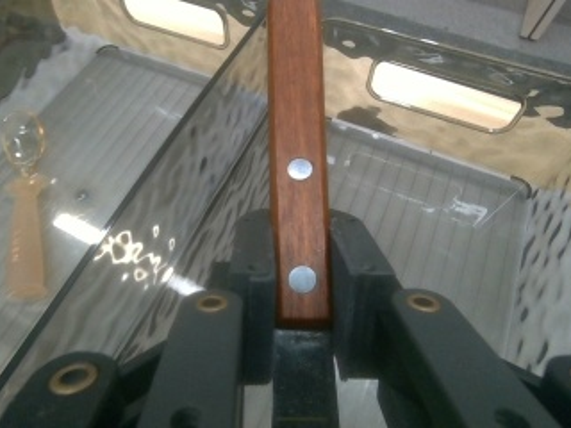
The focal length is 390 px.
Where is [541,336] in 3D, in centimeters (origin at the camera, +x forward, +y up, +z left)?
(17.8, -5.4, -11.3)

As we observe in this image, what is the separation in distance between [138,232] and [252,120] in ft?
0.409

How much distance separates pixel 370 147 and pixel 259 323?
0.707ft

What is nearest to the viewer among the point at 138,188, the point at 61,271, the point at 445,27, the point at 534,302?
the point at 138,188

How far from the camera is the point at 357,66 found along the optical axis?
0.776ft

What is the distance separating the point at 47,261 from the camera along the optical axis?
0.218m

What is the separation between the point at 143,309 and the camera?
20.6 cm

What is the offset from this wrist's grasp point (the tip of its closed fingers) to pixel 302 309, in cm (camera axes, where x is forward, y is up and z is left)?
(-2.9, -1.4, -0.2)

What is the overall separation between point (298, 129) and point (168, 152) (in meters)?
0.100

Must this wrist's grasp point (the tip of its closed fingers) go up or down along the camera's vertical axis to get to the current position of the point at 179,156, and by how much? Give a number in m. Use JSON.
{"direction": "up", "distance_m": 0.034}

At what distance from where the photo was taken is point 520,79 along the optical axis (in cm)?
20.2

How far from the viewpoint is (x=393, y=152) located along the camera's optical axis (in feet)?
0.870

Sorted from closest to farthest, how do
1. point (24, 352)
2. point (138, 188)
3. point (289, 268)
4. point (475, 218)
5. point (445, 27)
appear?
point (289, 268) < point (24, 352) < point (138, 188) < point (475, 218) < point (445, 27)

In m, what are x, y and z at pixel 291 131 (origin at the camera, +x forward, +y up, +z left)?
(0.089, 0.019, -0.001)

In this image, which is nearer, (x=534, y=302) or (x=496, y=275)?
(x=534, y=302)

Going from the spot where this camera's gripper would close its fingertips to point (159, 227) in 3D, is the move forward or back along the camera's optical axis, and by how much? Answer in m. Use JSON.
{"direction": "forward", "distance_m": 0.076}

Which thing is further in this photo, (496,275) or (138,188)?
(496,275)

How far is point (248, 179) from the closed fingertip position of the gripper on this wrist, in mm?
145

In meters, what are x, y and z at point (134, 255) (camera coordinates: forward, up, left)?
(0.176, -0.019, 0.070)

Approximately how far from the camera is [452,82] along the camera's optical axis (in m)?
0.218

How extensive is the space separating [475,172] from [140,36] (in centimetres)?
26.0

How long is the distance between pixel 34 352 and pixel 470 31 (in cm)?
154.0

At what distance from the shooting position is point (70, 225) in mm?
230

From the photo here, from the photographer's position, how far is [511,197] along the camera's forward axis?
0.250m

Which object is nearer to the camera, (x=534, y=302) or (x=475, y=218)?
(x=534, y=302)

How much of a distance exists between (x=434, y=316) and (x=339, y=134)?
0.219m

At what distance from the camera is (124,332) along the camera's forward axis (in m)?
0.194
